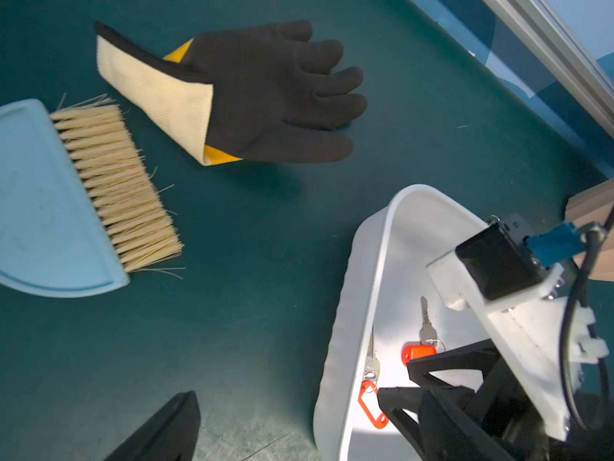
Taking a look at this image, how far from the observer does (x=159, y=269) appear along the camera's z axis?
0.182m

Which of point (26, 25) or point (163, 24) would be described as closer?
point (26, 25)

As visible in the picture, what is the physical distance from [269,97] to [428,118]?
216mm

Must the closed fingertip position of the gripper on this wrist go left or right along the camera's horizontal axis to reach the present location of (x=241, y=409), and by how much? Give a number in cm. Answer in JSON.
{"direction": "left", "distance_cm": 5.1}

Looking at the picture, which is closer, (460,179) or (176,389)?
(176,389)

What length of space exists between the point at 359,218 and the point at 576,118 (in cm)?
47.7

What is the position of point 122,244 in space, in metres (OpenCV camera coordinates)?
(-0.124, 0.009, 0.174)

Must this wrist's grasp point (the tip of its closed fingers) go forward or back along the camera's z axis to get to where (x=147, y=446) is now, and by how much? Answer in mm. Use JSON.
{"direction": "back", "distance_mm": 29}

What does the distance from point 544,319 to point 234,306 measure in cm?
19.1

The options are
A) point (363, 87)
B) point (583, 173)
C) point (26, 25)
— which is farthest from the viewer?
point (583, 173)

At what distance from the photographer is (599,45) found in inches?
14.19

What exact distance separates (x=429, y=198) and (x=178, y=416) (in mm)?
235

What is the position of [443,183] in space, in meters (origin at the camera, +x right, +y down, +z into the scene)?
(0.171, -0.053, 0.323)

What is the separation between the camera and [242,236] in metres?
0.211

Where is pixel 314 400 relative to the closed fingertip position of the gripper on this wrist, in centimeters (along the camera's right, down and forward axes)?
(0.5, 8.0, 12.0)

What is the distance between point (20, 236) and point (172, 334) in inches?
4.02

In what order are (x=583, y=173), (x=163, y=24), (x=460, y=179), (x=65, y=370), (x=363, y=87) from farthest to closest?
1. (x=583, y=173)
2. (x=460, y=179)
3. (x=363, y=87)
4. (x=163, y=24)
5. (x=65, y=370)

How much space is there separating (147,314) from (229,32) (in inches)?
8.18

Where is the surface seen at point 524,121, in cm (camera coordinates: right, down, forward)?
(35.7, -16.6, 42.9)

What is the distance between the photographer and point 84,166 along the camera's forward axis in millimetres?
171

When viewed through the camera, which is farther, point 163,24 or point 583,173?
point 583,173

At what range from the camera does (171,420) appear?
74 millimetres

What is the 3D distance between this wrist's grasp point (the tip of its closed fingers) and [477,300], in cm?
10.3

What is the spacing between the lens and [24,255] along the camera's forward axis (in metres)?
0.152

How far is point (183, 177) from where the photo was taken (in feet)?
0.655

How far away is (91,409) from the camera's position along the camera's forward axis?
0.508ft

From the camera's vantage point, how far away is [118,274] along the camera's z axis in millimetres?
166
